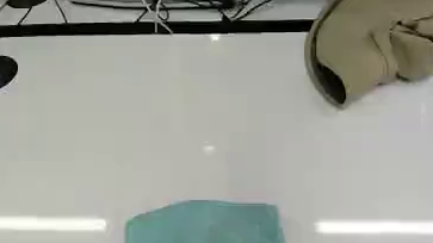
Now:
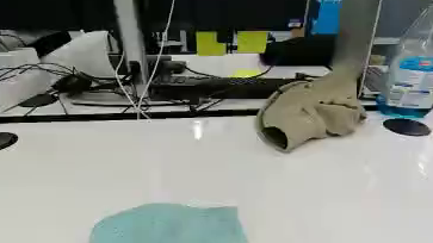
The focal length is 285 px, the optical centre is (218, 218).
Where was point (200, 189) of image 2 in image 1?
[236, 167]
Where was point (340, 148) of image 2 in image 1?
[410, 100]
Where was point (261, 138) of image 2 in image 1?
[312, 78]
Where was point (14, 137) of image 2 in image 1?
[14, 65]
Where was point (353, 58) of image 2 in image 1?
out of view
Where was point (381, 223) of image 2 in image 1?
out of view
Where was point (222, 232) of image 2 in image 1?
out of view
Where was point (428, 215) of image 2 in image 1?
out of view
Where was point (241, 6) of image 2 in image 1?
out of view
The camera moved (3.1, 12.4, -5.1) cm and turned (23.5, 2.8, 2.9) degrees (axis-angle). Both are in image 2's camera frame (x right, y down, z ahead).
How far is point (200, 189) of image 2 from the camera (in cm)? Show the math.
Same point in image 1: (236, 167)
Lens distortion: small
Corrected for the turn = (236, 167) rotated by (-23.5, -2.8, -2.9) degrees = (222, 285)
Disparity in y = 285 - 189 = 96 px
Pixels from centre = 285 - 218 = 67 px
Depth = (focal length · move down - pixels from centre · move ahead) / disparity = (285 · 12.4 - 67 · (-5.1)) / 96 = (3534 - (-341.7)) / 96 = 3875.7 / 96 = 40.4 cm
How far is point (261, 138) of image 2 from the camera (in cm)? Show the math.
Same point in image 1: (312, 78)
Lens distortion: small
Corrected for the turn = (312, 78) rotated by (-23.5, -2.8, -2.9) degrees = (284, 202)
Disparity in y = 202 - 138 = 64 px
Pixels from centre = 202 - 218 = -16 px
Depth = (focal length · move down - pixels from centre · move ahead) / disparity = (285 · 12.4 - (-16) · (-5.1)) / 64 = (3534 - 81.6) / 64 = 3452.4 / 64 = 53.9 cm
